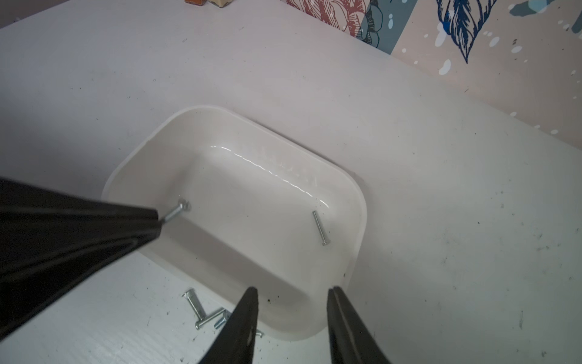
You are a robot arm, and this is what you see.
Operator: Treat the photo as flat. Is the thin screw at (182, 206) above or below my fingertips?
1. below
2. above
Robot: 2.
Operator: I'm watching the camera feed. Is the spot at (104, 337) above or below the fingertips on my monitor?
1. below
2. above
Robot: 1.
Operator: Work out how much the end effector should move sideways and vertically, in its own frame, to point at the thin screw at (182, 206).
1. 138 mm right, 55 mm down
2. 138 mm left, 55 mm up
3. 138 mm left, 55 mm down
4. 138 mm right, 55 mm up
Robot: 3.
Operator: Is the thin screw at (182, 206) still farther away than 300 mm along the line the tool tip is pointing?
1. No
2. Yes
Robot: 1.
